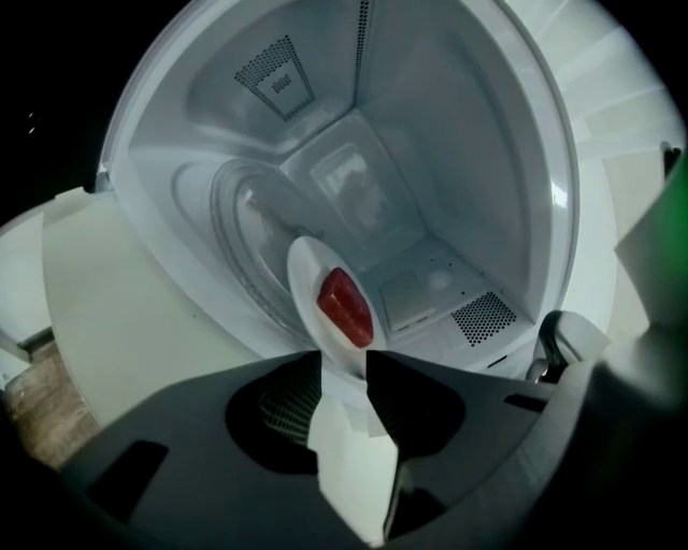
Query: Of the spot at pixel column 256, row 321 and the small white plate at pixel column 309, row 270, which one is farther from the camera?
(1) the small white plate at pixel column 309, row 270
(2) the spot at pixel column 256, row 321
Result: (1)
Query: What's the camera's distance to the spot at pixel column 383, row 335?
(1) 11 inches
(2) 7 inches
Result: (2)
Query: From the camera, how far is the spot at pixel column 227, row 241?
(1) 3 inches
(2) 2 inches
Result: (1)
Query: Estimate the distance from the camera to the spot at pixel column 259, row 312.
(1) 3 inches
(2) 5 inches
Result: (1)
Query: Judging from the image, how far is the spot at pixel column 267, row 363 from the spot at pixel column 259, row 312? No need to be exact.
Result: 1 inch
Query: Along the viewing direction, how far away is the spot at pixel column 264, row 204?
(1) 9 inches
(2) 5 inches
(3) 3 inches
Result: (2)
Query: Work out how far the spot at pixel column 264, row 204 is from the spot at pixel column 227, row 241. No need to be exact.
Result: 3 inches
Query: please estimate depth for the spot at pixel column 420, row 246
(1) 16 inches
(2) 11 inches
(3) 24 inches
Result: (2)
